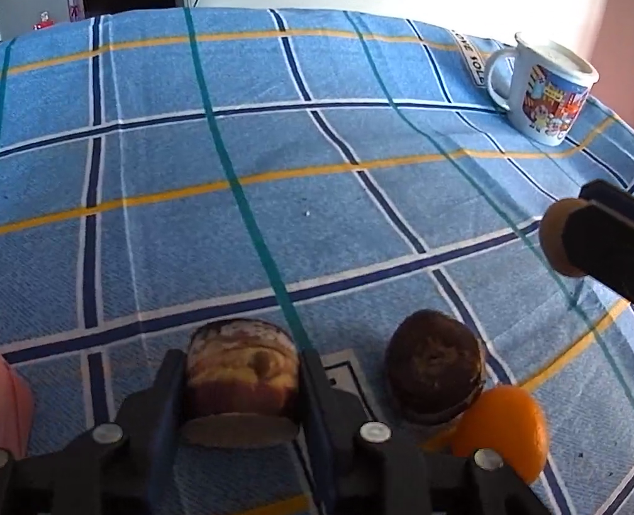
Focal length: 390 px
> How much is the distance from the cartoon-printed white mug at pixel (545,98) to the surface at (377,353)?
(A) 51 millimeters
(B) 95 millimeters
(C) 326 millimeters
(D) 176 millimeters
(C)
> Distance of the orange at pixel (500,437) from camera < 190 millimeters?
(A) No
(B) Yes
(B)
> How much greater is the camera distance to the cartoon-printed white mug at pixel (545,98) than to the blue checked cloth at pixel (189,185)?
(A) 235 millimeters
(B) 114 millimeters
(B)
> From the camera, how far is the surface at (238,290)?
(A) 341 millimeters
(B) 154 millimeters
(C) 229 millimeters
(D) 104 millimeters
(B)
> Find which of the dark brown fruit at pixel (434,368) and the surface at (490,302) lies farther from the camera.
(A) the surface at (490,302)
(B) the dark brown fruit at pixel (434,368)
(A)
